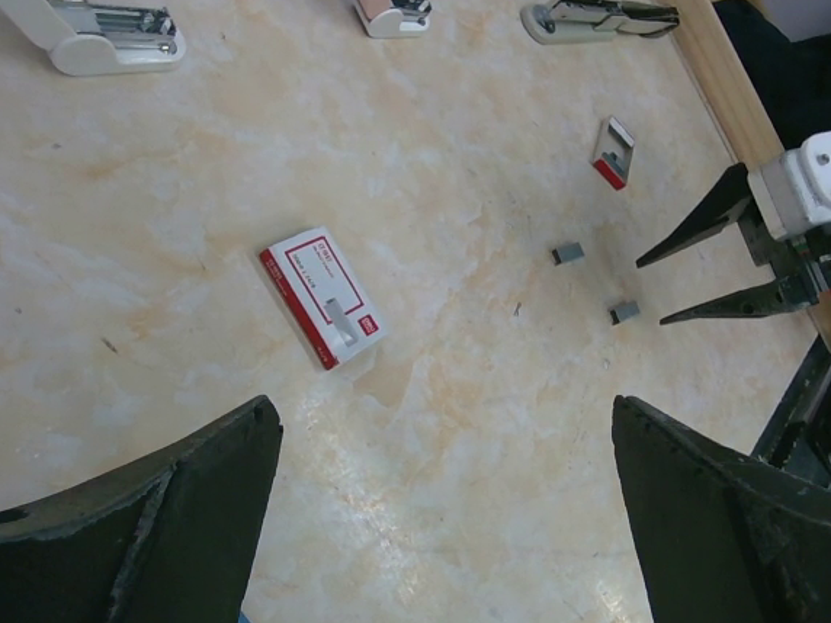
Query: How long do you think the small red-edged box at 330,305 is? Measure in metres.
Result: 0.067
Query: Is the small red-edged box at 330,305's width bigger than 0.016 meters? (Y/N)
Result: Y
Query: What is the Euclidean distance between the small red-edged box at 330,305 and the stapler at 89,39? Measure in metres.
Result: 0.157
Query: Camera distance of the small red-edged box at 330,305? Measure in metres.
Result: 0.292
